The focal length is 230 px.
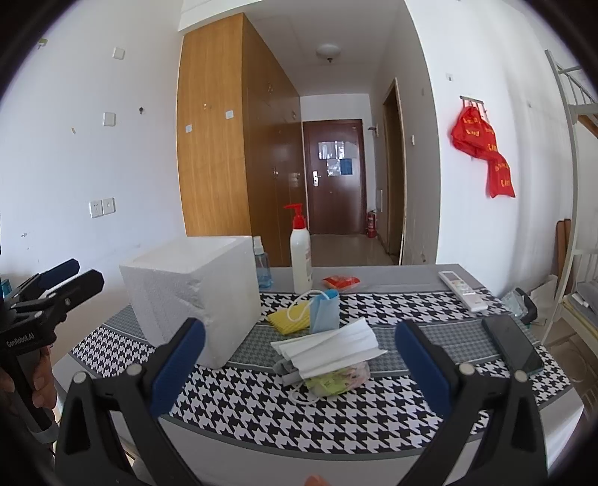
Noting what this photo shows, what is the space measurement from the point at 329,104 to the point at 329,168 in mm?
1202

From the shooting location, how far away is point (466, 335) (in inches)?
11.94

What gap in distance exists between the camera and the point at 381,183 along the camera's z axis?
3.127 m

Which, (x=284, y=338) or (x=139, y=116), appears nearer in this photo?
(x=284, y=338)

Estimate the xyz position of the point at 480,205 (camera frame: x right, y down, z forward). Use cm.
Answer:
(118.8, -32.0, 113.2)

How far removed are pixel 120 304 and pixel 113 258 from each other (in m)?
0.276

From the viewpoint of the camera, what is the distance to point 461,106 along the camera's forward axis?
0.952m

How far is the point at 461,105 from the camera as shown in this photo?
37.26 inches

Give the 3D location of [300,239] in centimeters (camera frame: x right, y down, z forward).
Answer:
(0.2, -3.2, 48.1)

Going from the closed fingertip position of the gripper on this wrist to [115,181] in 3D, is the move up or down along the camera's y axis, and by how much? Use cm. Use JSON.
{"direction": "up", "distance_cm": 46.0}

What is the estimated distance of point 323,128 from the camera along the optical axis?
3.495 metres

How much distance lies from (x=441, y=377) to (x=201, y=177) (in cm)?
177.2

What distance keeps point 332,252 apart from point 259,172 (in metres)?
1.733

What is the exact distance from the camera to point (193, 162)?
58.94 inches

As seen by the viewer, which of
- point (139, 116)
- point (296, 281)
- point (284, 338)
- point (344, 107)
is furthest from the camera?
point (344, 107)

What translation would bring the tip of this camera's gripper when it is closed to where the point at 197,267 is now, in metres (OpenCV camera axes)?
(-0.124, -0.020, 0.129)

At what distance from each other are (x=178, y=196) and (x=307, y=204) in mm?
2666

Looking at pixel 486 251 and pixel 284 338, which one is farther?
pixel 486 251

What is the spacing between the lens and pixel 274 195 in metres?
2.129

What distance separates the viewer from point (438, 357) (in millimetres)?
70

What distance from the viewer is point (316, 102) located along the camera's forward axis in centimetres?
335.3

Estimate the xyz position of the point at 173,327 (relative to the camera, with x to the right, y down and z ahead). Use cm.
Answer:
(-18.3, 10.7, 28.7)

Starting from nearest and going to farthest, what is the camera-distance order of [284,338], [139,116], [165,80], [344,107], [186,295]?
1. [186,295]
2. [284,338]
3. [139,116]
4. [165,80]
5. [344,107]

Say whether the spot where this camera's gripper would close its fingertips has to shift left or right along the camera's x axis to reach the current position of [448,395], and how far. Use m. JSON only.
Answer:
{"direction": "right", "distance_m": 0.049}

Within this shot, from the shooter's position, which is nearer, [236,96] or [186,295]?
[186,295]

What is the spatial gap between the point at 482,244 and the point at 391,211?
1.568 m

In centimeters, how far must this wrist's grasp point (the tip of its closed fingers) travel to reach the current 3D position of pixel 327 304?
19.2
